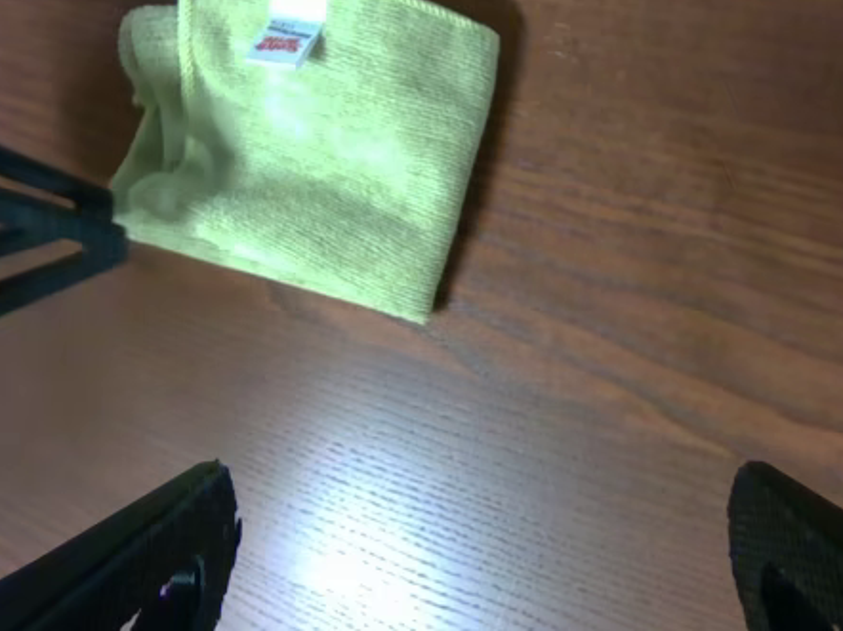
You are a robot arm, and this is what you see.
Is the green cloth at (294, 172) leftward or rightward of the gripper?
left
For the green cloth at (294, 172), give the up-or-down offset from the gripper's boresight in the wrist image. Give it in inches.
up 0.2
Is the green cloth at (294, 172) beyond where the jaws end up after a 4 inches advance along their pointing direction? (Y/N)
Y
